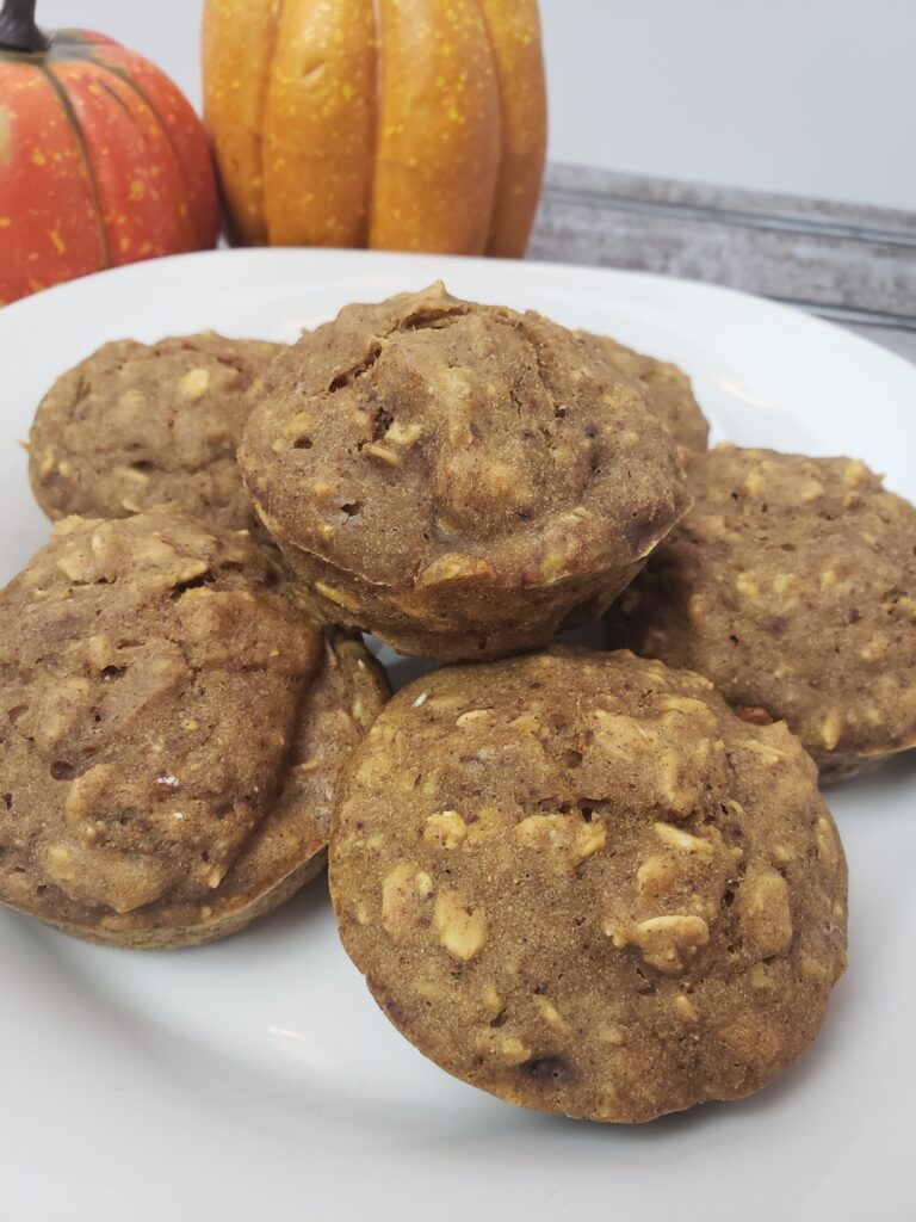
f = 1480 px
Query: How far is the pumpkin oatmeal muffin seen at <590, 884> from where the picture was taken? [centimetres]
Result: 19.5 cm.
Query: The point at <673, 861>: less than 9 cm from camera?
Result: no
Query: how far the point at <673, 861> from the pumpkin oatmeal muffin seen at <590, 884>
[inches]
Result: Estimated: 0.4 in.
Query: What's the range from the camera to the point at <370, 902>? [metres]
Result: It's about 0.199 m away.
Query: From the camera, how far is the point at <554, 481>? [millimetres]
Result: Depth: 206 mm.
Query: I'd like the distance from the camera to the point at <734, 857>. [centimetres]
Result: About 19.8 cm from the camera.
